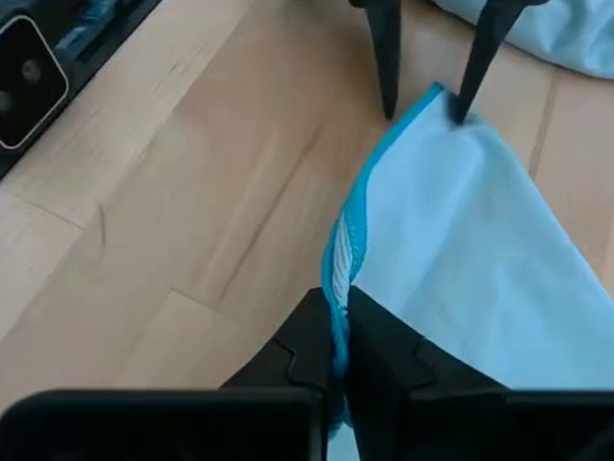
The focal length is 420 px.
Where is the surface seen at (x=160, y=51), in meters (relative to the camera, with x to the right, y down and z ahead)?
(-0.078, -0.095, 0.217)

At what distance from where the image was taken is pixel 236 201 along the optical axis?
19.4cm

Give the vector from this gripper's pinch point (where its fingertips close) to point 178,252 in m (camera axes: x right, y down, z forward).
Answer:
(-0.063, -0.009, 0.071)

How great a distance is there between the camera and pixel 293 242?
0.192m

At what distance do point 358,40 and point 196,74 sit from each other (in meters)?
0.099

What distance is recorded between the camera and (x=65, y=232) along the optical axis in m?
0.174

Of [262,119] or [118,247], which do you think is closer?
[118,247]

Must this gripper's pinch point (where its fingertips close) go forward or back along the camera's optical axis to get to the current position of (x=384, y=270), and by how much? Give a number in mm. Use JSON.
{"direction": "forward", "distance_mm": 82}

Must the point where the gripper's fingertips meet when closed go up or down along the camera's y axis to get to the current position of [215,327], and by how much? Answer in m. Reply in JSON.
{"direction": "down", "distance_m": 0.021}

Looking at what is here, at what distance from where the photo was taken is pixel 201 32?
0.744ft

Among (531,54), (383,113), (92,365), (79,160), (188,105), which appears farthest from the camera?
(531,54)

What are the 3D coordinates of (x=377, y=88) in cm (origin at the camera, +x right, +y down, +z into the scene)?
(4.0, -8.0, 23.5)

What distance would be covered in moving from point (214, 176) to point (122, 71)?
76 millimetres

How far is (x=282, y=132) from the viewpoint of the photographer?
0.213 meters

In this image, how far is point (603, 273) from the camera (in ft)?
0.715

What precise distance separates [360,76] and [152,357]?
0.181 m

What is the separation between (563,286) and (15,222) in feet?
0.836

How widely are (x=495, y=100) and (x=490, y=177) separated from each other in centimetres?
5.7

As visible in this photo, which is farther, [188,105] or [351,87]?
[351,87]

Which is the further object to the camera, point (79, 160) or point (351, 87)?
point (351, 87)

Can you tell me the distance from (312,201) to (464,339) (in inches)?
3.70

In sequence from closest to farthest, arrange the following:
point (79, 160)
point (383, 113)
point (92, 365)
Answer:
1. point (92, 365)
2. point (79, 160)
3. point (383, 113)

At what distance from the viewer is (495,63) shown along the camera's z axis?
260mm

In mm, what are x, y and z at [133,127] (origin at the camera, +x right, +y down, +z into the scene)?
(-85, -50, 198)

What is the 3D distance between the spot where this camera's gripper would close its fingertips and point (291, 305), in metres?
0.075

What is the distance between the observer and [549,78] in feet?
0.865

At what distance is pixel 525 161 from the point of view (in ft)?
0.772
